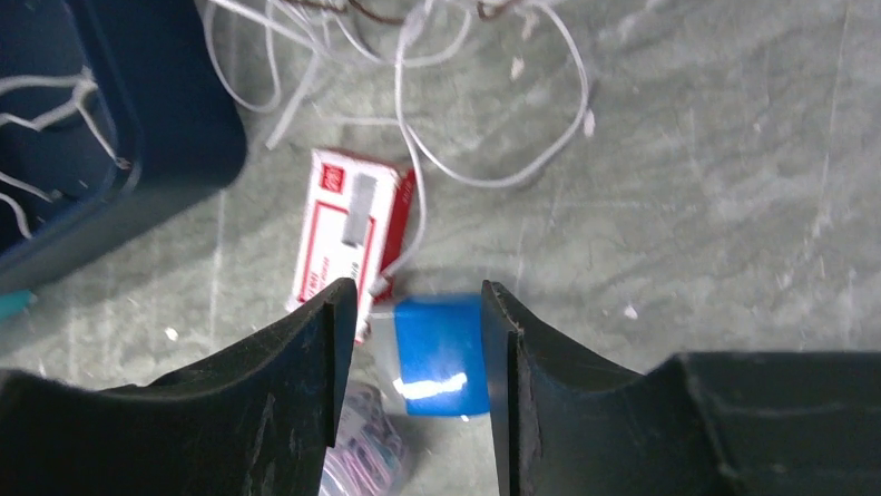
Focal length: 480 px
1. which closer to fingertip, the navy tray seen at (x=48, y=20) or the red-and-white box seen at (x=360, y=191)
the red-and-white box
